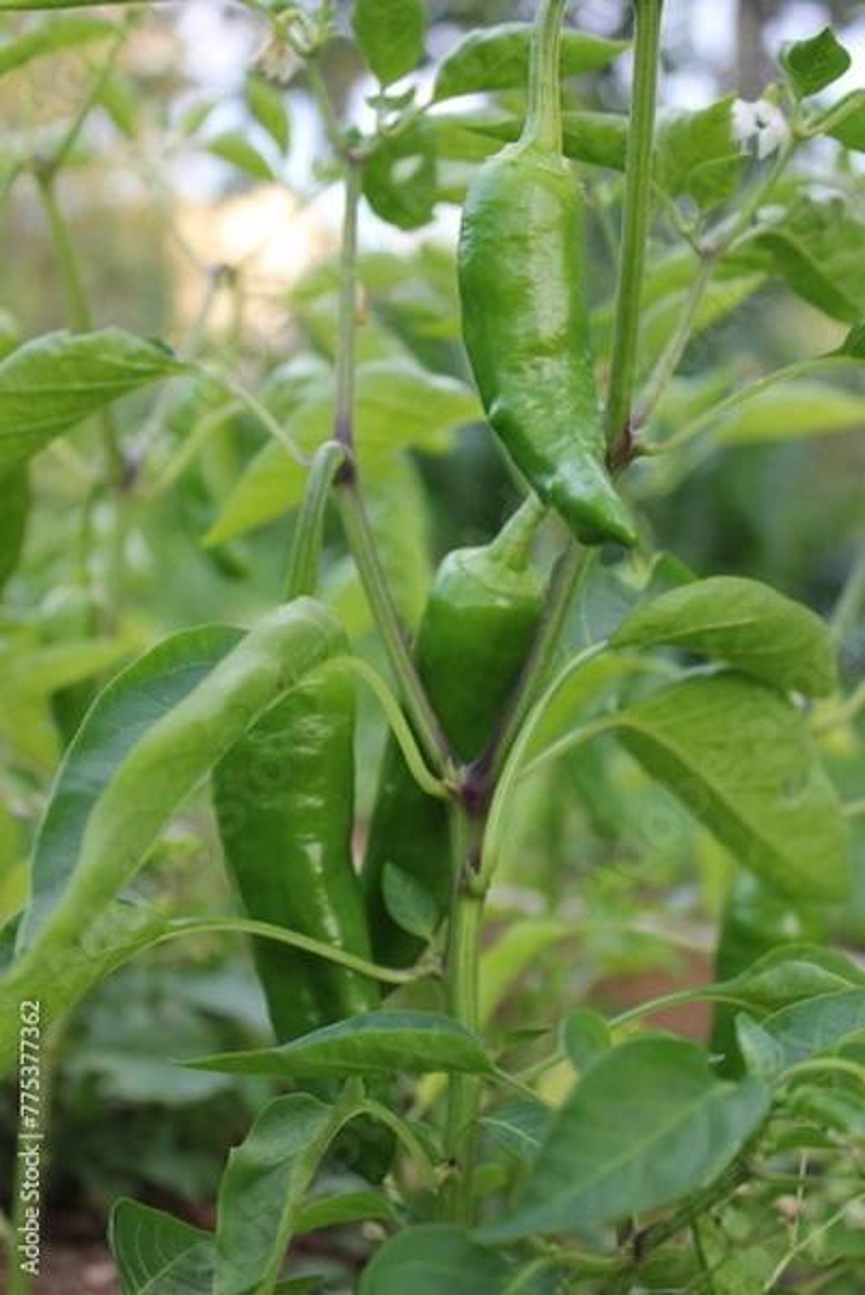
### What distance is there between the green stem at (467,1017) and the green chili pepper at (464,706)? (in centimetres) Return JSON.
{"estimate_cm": 7.8}

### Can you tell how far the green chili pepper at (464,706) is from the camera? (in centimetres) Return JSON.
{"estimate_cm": 62.4}

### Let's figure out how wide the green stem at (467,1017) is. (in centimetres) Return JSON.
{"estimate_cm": 0.8}

